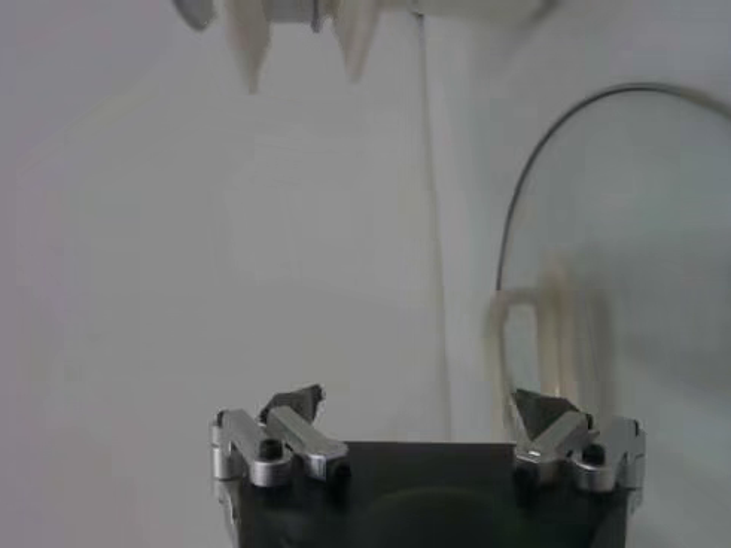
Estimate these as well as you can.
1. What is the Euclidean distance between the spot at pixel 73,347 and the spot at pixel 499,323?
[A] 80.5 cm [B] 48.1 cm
[B]
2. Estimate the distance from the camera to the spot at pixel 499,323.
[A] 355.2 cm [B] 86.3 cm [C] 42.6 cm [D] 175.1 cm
[C]
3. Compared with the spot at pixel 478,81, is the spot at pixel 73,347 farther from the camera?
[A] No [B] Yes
[B]
